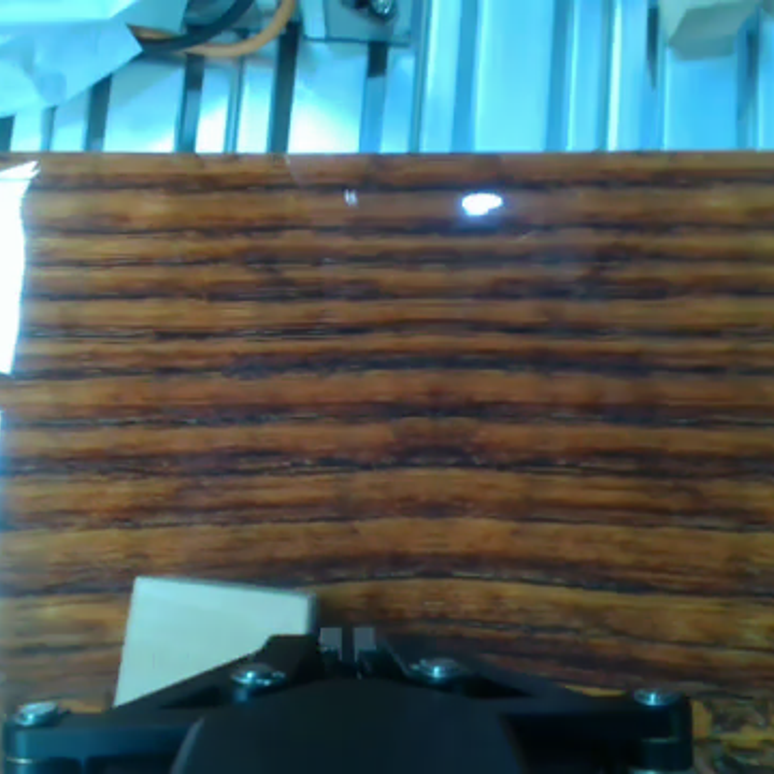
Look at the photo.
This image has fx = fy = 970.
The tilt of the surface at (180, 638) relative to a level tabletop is 6°.
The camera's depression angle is 81°.
